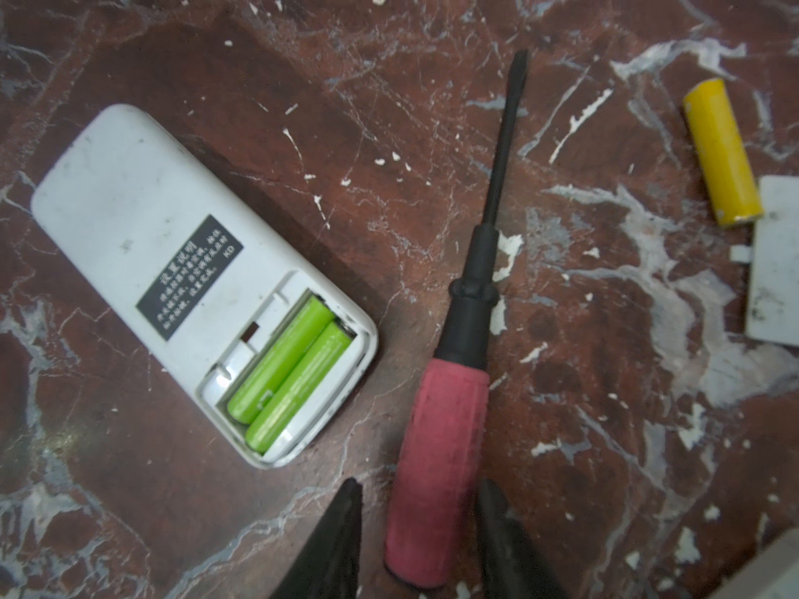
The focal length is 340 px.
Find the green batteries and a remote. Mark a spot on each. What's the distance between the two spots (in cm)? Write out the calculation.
Green batteries: pixel (295, 377), depth ≈ 10.5 cm
Remote: pixel (145, 217), depth ≈ 11.5 cm
Difference in the image plane ≈ 7.3 cm
Depth difference = 11.5 − 10.5 = 1.0 cm
Total distance = √(difference in the image plane² + depth difference²) = √(7.3² + 1.0²) = 7.4 cm
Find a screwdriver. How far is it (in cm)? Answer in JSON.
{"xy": [441, 441], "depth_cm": 9.1}
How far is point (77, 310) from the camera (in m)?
0.135
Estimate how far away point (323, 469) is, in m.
0.114
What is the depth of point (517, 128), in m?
0.121
